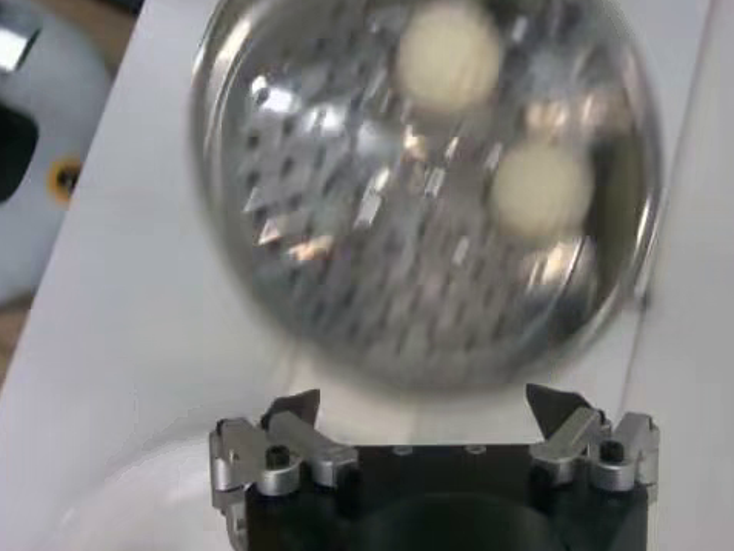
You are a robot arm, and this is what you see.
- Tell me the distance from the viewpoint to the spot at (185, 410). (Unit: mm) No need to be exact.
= 465
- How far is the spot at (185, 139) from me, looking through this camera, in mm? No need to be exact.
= 482
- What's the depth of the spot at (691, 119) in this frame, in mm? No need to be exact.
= 593
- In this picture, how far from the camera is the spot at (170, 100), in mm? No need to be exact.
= 480
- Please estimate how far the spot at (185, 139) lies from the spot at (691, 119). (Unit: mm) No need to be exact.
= 580
